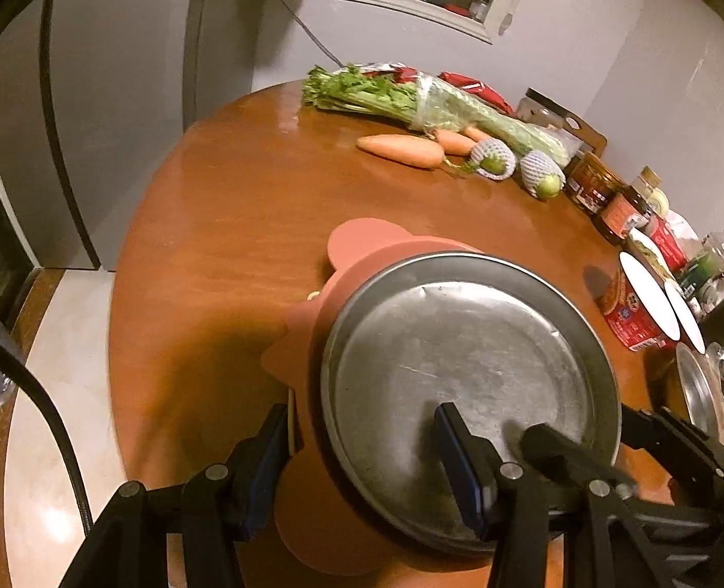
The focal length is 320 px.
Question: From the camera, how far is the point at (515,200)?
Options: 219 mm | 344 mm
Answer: 344 mm

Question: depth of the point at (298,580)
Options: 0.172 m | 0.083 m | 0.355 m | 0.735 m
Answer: 0.083 m

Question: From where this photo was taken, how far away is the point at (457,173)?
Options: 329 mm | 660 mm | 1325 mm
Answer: 329 mm

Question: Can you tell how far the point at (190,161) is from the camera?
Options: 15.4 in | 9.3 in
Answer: 9.3 in

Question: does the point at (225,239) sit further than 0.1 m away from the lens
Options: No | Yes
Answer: Yes

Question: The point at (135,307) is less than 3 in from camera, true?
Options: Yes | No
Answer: No

